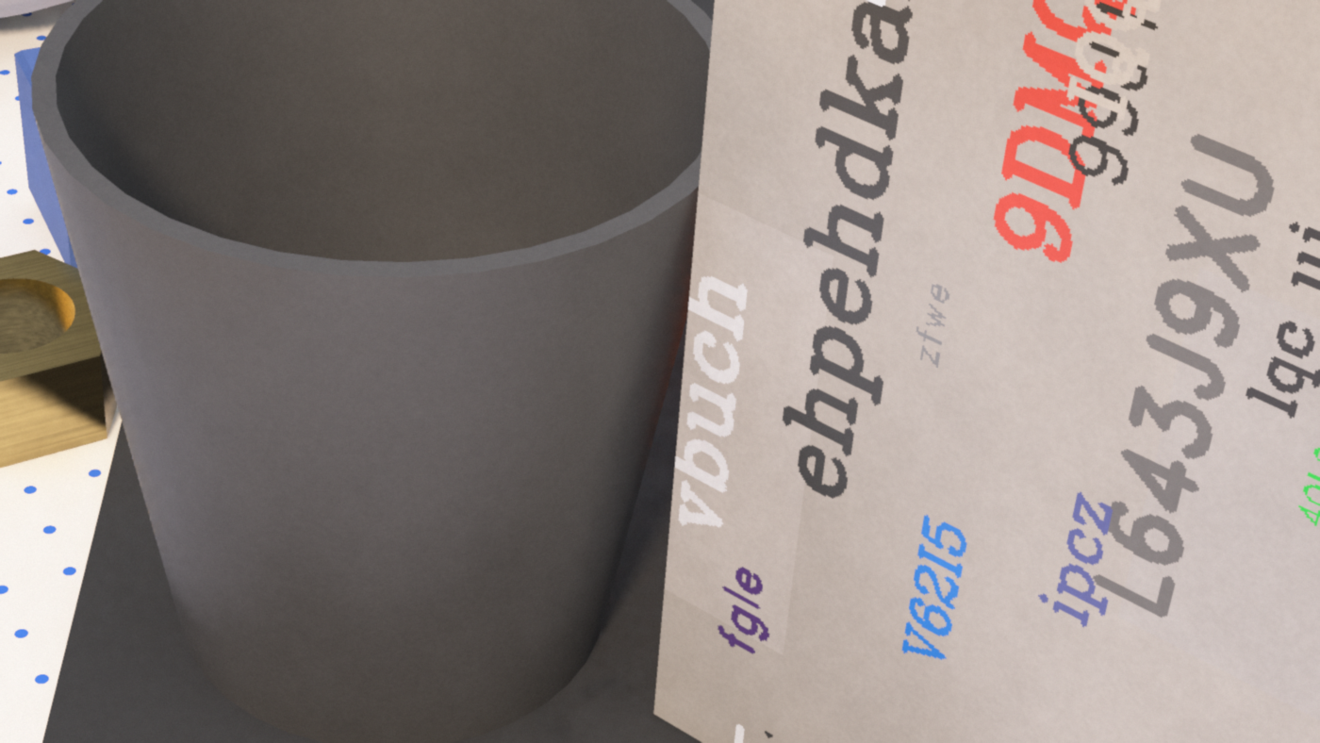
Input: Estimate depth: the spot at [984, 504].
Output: 30.1cm
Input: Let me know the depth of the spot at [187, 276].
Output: 29.5cm
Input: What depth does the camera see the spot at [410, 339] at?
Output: 29.5cm
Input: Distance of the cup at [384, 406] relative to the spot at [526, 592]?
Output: 4.6cm
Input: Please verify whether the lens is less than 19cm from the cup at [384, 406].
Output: Nope
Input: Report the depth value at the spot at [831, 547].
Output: 32.1cm
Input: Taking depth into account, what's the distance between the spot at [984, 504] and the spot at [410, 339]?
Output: 7.1cm
